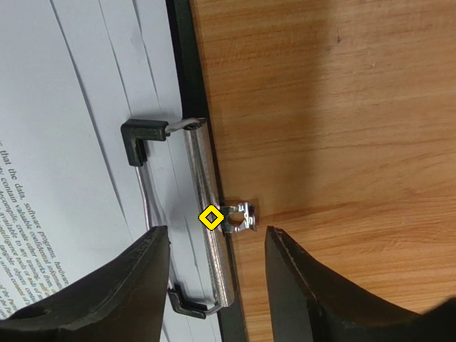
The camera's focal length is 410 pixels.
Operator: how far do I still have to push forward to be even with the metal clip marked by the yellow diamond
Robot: About 0.8 cm
